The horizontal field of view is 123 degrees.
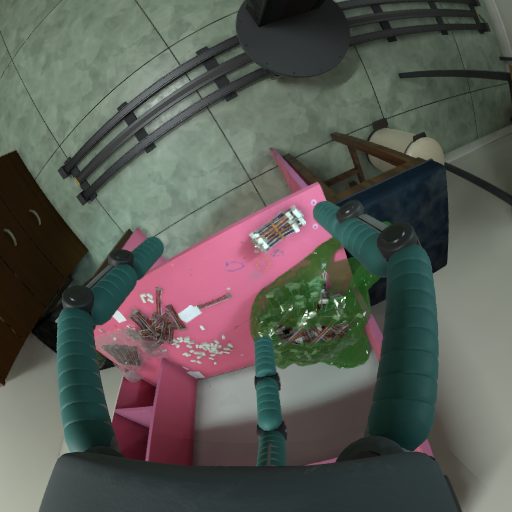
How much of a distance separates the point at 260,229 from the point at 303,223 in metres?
0.086

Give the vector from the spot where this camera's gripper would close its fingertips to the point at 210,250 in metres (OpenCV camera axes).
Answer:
(-0.090, -0.025, 0.336)

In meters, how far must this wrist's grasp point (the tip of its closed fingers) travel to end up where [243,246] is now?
0.338

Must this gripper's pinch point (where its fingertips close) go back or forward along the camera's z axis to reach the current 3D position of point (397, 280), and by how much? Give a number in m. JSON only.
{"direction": "back", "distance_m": 0.106}

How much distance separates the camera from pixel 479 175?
0.818 m

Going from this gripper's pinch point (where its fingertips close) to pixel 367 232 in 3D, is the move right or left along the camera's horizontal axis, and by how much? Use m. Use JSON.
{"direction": "right", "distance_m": 0.051}

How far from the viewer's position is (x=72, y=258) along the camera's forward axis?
1152 millimetres

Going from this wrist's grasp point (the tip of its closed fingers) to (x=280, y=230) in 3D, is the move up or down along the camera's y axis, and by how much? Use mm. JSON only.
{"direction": "up", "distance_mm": 63}

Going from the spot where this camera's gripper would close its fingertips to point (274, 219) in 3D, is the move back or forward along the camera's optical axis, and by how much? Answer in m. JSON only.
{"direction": "forward", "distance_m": 0.301}

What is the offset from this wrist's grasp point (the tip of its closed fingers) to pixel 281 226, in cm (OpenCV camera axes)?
(5.6, -7.0, 28.9)

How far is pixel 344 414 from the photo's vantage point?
0.501 m

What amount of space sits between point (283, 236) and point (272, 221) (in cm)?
3.7

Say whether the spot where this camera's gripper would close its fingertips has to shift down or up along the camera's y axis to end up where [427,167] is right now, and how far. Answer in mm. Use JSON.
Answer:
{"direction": "up", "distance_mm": 224}

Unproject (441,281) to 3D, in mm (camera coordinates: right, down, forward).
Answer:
(619, 85, 625)

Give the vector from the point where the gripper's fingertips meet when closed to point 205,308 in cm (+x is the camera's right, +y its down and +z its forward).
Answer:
(-12.4, 12.3, 43.3)

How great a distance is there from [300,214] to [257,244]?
10.3 cm

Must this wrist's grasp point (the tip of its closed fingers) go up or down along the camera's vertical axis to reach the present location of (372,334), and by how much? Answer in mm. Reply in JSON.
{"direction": "down", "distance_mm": 169}

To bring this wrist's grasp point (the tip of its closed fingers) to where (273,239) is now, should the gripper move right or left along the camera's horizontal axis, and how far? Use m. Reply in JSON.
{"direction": "right", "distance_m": 0.041}

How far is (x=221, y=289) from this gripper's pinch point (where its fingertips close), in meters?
0.412

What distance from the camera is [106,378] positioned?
3.602 feet
